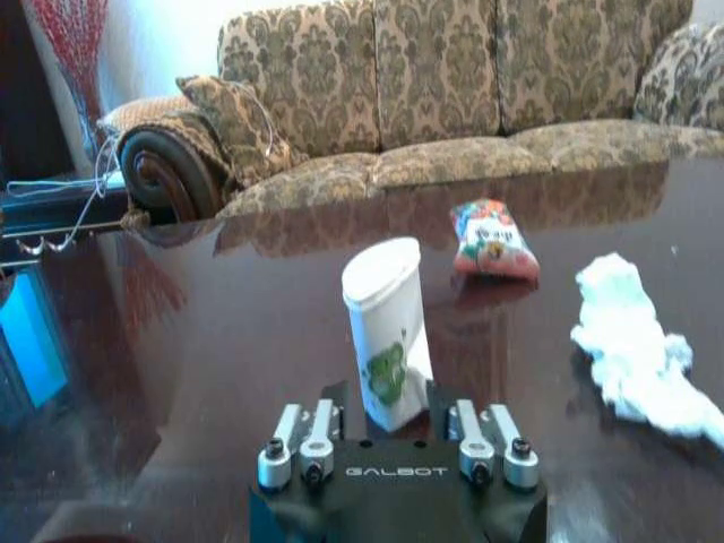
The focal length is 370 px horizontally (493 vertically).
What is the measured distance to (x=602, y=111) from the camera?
4.919 feet

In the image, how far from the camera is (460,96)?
1578 millimetres

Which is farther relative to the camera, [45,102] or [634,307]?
[45,102]

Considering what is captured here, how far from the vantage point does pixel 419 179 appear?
43.85 inches

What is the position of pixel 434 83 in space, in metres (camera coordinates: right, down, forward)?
(0.305, -0.632, 1.589)

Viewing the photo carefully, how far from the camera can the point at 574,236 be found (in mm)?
482

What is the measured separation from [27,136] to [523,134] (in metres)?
2.522

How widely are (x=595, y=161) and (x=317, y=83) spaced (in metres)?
1.135

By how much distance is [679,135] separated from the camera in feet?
3.524

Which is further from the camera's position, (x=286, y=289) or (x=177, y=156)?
(x=177, y=156)

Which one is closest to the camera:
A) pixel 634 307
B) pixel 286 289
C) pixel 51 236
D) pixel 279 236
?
pixel 634 307

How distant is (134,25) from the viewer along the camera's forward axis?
1.975 m

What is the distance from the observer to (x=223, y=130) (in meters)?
1.340

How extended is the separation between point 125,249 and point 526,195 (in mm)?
770

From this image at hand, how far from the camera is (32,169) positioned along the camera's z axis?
2000mm

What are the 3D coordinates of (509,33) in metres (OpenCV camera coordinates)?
(0.608, -0.767, 1.529)

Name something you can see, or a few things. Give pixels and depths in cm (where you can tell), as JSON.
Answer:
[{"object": "red snack wrapper", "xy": [493, 240], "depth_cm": 40.9}, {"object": "crumpled white tissue", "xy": [634, 356]}, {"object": "small white cup", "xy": [388, 333]}]

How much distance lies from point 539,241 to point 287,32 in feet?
4.970
